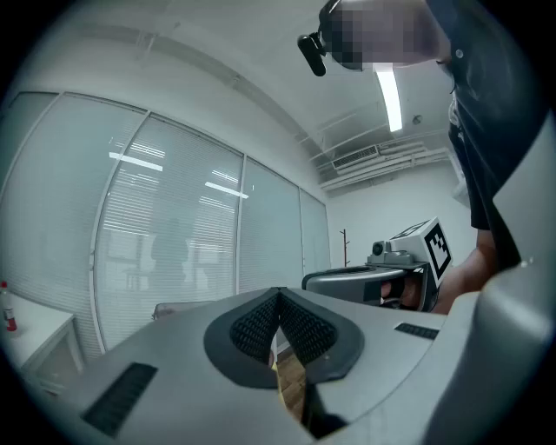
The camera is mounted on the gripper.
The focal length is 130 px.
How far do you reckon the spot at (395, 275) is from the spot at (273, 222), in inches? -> 59 inches.
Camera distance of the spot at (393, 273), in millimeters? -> 109 millimeters.
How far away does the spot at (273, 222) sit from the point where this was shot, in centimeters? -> 159 centimeters.
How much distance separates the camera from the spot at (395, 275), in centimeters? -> 11 centimeters.
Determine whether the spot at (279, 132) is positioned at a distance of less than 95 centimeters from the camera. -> Nope.
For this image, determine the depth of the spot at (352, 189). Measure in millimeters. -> 2870 millimeters.
